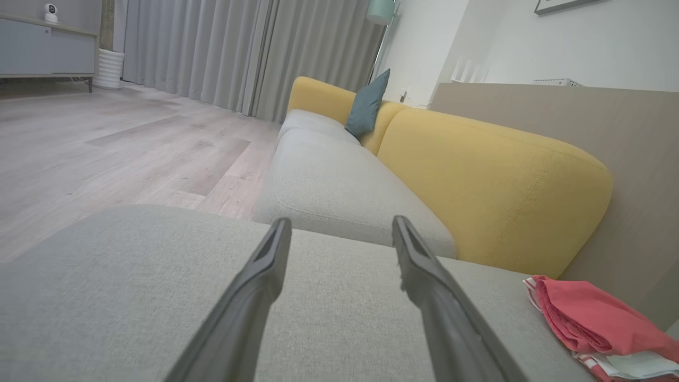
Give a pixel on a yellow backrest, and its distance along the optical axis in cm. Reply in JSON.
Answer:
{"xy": [493, 180], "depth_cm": 72.6}

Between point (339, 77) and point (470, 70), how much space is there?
2107mm

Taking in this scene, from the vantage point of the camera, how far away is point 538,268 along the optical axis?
0.715 meters

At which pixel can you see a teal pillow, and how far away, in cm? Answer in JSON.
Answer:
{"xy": [366, 106], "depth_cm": 184.4}

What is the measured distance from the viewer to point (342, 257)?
41.0cm

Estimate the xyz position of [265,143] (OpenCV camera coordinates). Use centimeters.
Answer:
(-67.7, -54.2, 236.7)

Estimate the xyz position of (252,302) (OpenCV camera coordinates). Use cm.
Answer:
(-2.3, 2.7, 6.9)

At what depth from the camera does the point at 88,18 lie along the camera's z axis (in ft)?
7.432

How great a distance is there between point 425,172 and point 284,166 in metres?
0.580

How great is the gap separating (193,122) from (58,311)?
2.475 meters

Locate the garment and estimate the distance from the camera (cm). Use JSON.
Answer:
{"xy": [594, 319], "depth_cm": 34.9}

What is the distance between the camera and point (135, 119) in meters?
1.883

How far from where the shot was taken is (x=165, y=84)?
3175mm

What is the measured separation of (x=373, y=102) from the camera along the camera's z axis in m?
1.807

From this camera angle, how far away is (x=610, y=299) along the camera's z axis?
390mm

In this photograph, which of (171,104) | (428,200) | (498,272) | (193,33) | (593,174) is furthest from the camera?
(193,33)

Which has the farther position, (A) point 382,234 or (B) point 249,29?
(B) point 249,29

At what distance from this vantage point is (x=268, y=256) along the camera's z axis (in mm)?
85

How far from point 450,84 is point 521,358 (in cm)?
172.0
